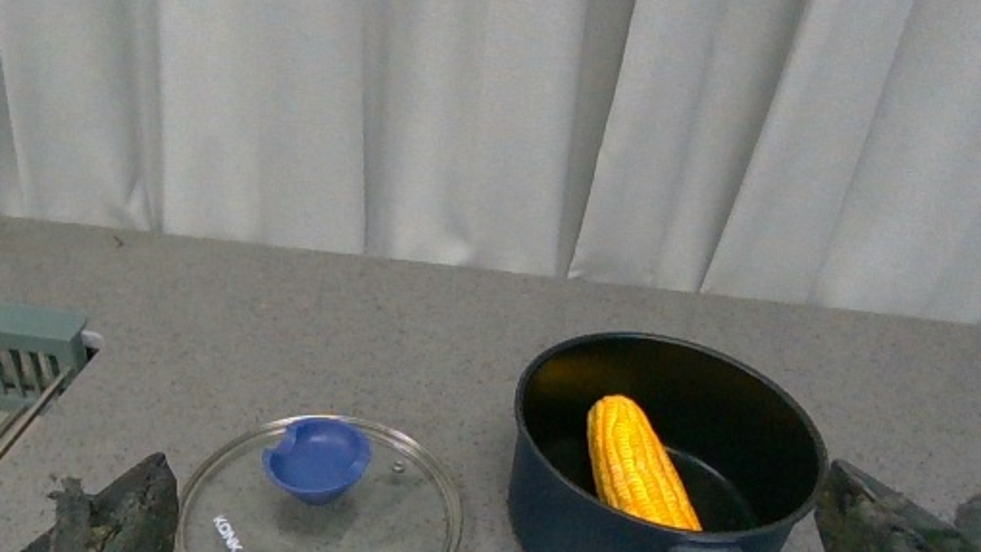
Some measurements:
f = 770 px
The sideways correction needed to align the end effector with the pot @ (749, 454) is 19.4 cm to the right.
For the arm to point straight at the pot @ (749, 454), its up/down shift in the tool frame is 23.0 cm down.
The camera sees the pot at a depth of 47.4 cm.
